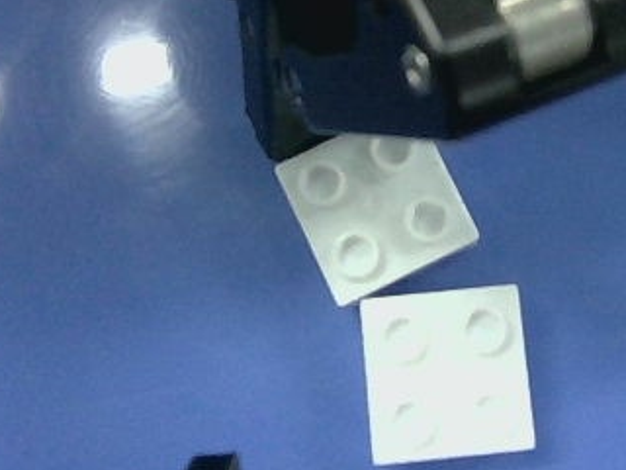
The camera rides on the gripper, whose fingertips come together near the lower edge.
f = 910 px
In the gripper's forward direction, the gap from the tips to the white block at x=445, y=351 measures 0.02 m.
